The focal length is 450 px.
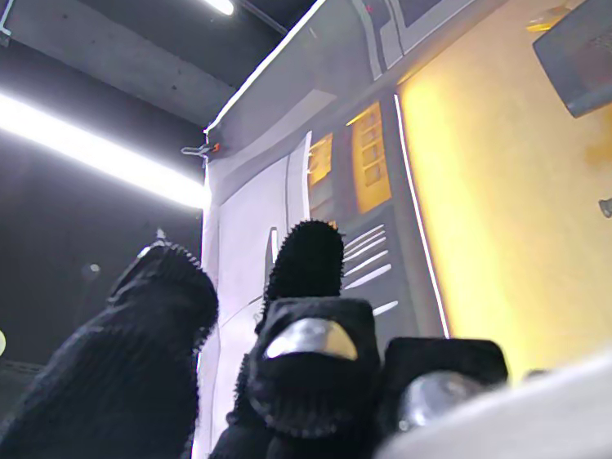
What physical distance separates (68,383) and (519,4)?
2.251 ft

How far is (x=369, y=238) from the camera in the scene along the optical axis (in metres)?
0.646

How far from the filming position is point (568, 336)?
0.422 meters

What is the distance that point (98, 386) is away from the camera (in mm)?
85

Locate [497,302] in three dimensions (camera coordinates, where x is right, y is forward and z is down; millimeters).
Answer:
(218, 487, 83)

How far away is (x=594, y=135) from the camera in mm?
464

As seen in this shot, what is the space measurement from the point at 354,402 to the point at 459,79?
0.615 meters

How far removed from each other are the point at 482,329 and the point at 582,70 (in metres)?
0.318

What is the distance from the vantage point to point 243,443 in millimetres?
118

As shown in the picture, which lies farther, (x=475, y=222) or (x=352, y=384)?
(x=475, y=222)

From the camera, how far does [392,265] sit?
60.6cm

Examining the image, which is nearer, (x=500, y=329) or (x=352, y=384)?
(x=352, y=384)

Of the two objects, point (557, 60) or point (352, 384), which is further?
point (557, 60)

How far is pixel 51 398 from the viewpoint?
0.083 meters

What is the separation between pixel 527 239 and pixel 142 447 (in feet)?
1.608

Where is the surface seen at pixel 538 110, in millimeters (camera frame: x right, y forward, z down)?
(278, 520, -141)

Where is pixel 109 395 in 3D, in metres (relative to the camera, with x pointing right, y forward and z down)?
(-0.037, 0.085, 0.031)

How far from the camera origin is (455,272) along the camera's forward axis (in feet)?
1.750

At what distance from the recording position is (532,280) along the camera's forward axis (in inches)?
18.31

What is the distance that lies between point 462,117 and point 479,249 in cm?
19.0

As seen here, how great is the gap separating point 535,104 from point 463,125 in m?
0.092
